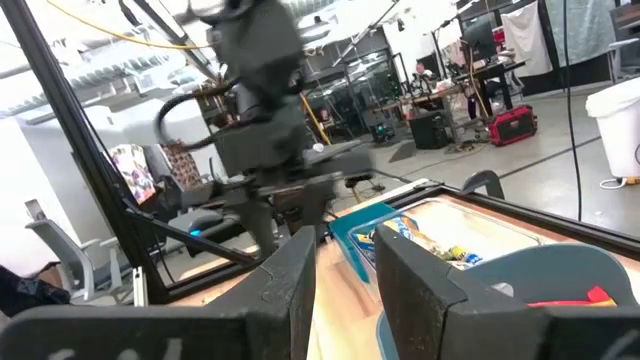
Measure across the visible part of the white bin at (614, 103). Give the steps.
True span ~ 59.0 cm
Opposite edges: (613, 86), (613, 174)
Span in the image = 174 - 86 = 88 px
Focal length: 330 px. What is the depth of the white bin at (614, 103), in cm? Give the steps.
Distance = focal length * true span / span in the image = 330 * 59.0 / 88 = 221.2 cm
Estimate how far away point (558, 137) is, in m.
3.424
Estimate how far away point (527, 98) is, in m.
5.321
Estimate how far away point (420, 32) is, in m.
5.090
